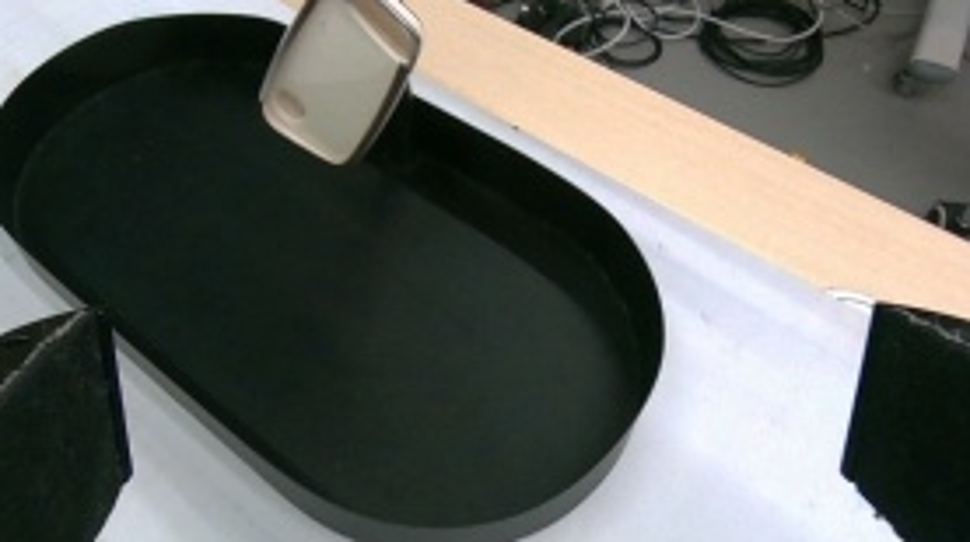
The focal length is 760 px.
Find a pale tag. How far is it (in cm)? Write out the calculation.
Pixel: (355, 36)
Opposite edges: (289, 35), (399, 97)
Apparent span = √((399 - 289)² + (97 - 35)²) = 126 px
Actual span ≈ 3.6 cm
Distance = focal length · actual span / apparent span = 760 · 3.6 / 126 = 21.7 cm
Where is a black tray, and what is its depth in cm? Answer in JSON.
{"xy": [390, 312], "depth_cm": 29.3}
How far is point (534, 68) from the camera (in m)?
0.403
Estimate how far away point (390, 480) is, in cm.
25.5
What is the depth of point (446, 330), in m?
0.287
